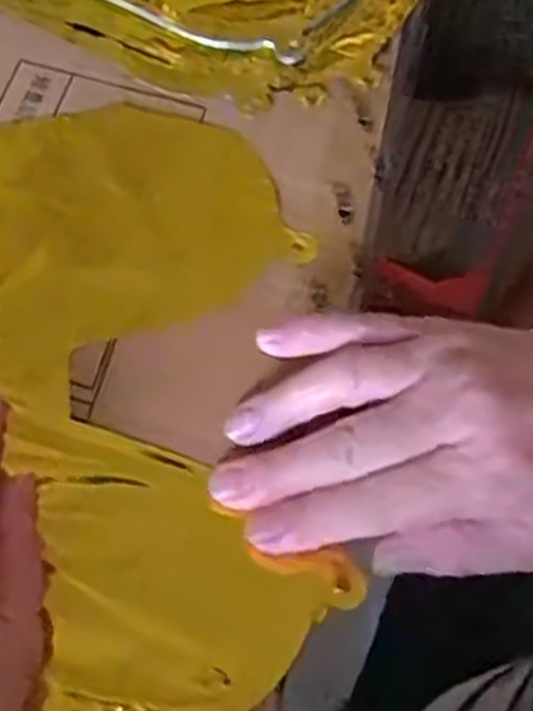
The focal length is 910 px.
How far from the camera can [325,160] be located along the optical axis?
39.6 cm

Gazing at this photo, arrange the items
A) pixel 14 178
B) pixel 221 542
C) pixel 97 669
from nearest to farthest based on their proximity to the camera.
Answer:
1. pixel 97 669
2. pixel 221 542
3. pixel 14 178

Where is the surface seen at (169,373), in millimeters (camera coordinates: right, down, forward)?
(-37, 6, 344)

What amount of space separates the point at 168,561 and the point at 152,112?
0.192m

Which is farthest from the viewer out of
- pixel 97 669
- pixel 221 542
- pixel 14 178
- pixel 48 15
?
pixel 48 15

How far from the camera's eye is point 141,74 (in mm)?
397

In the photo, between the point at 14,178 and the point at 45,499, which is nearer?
the point at 45,499

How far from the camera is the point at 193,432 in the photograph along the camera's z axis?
33.6 centimetres

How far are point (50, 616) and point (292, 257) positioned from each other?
163 millimetres

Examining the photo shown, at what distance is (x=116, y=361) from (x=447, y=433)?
12.2 cm

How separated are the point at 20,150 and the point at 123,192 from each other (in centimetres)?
5.0

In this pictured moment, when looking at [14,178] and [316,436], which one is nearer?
[316,436]

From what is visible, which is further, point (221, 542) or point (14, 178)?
point (14, 178)

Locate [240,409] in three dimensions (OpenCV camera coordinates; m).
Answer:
(-0.010, 0.018, 0.329)

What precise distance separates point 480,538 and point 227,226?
0.494ft

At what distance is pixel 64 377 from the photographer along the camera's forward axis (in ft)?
1.098

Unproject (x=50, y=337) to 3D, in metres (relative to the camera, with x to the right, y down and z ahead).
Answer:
(-0.082, -0.007, 0.340)

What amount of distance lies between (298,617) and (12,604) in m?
0.093

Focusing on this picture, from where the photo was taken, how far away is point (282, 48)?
1.367 feet

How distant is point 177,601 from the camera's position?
308mm

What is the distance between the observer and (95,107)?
0.387 metres

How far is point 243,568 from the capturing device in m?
0.317

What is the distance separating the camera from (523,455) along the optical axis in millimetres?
304
